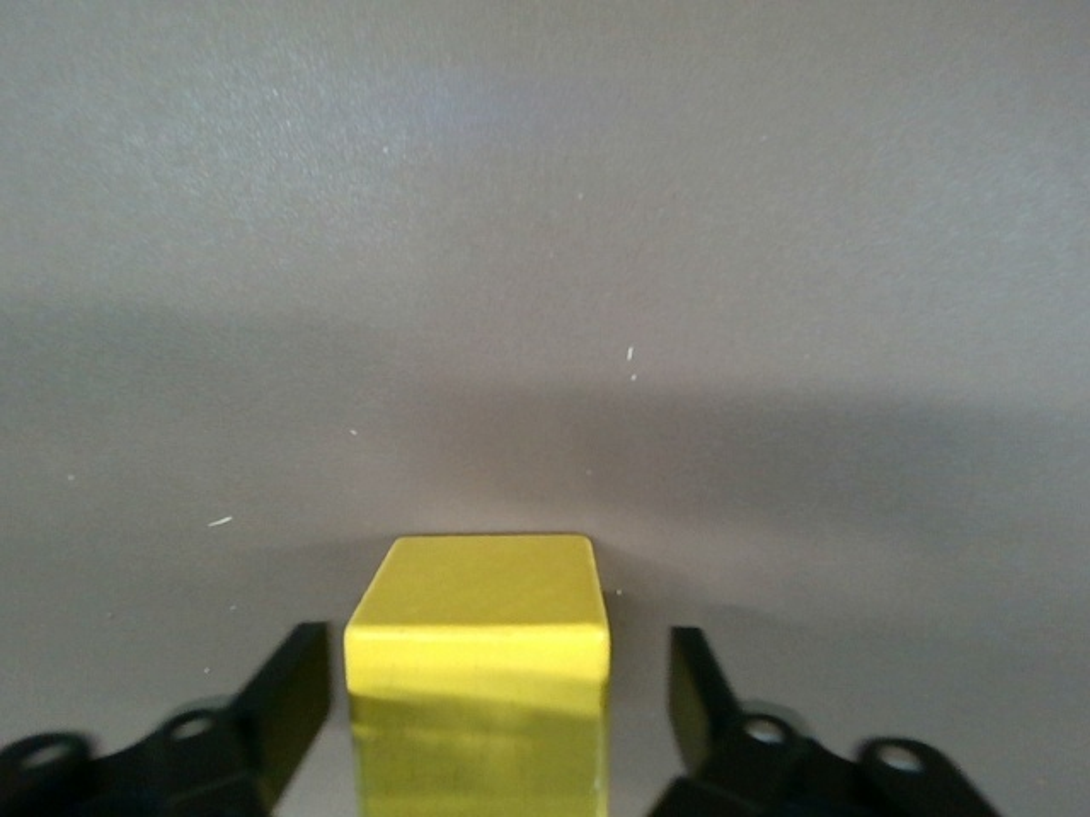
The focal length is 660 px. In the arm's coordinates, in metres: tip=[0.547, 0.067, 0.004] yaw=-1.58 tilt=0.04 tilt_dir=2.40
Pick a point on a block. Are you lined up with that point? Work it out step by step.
Block: pixel (481, 656)
Spot straight below the gripper: (505, 650)
Gap right in the picture ~ -0.001 m
Gap up in the picture ~ 0.019 m
Picture right, in the arm's axes = (cos(yaw), sin(yaw)) = (cos(-1.58), sin(-1.58)) = (-0.009, -1.000)
Picture up, in the arm's axes = (-sin(yaw), cos(yaw)) = (1.000, -0.009)
Move = gap right * picture right + gap up * picture up = -0.001 * (-0.009, -1.000) + 0.019 * (1.000, -0.009) = (0.019, 0.001) m
Goal = tip + move = (0.547, 0.067) + (0.019, 0.001) = (0.566, 0.068) m
Distance to move = sqrt(0.019**2 + 0.001**2) = 0.019 m
Lined up (within 0.02 m)? 0.019 < 0.02, so yes
